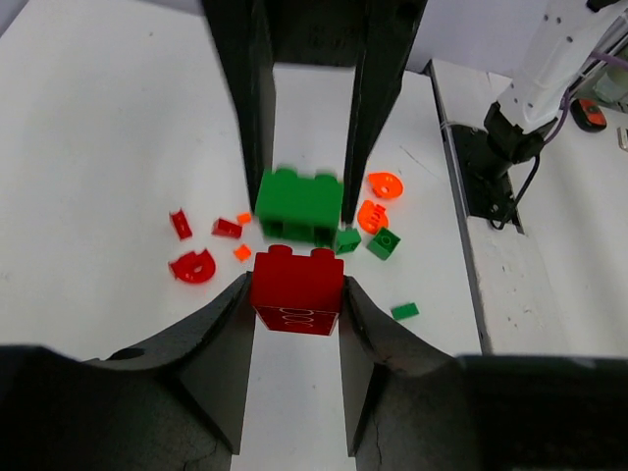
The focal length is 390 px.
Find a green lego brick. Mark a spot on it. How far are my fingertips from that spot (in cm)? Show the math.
Where the fingertips would meet: at (297, 283), depth ≈ 14.9 cm
Green lego brick: at (385, 240), depth ≈ 51.6 cm
Forward = object depth − fingertip depth = 51.6 − 14.9 = 36.7 cm
Right of the fingertips ≈ 10.3 cm
Down from the fingertips ≈ -1.4 cm
Total distance = √(forward² + right² + down²) = √(36.7² + 10.3² + (-1.4)²) = 38.1 cm
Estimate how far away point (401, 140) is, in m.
0.65
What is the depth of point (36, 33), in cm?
55.9
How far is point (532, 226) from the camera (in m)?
0.64
